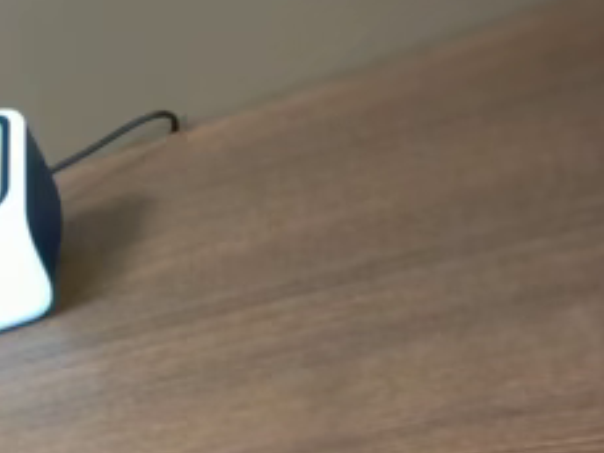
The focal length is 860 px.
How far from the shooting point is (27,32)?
0.577 meters

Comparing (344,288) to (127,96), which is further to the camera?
(127,96)

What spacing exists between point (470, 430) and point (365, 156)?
0.714 feet

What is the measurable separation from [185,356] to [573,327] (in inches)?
6.37

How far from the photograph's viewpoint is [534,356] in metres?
0.341

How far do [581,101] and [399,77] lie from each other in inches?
5.01

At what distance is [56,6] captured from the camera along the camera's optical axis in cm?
57.1

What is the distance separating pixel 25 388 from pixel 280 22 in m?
0.309

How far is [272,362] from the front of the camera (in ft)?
1.243

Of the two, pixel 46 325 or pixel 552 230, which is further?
pixel 46 325

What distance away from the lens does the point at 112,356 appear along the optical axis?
0.416 m

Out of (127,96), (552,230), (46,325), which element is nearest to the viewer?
(552,230)

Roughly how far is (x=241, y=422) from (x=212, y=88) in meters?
0.318

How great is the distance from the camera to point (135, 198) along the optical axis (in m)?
0.551

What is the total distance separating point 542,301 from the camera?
0.366 metres

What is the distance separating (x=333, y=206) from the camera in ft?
1.545

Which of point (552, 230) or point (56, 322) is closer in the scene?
point (552, 230)

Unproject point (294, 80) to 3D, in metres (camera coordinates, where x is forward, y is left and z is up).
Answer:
(0.615, 0.008, 0.102)

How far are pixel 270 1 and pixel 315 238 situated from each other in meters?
0.207

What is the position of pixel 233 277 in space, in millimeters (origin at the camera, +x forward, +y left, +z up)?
(441, 36, -26)

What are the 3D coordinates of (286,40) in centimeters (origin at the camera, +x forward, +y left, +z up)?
(59.9, 1.4, 12.6)

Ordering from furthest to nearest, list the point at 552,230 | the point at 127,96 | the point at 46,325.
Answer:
the point at 127,96, the point at 46,325, the point at 552,230

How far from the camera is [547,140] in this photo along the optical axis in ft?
1.513
